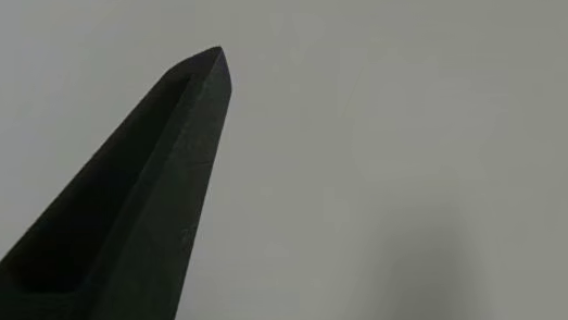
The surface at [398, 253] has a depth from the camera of 9.7 in.
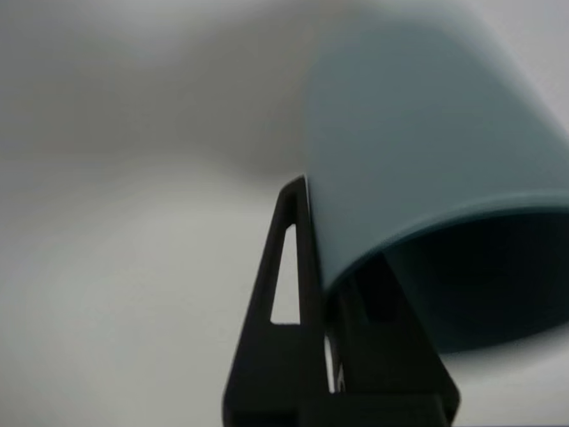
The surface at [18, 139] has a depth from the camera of 7.4 in.
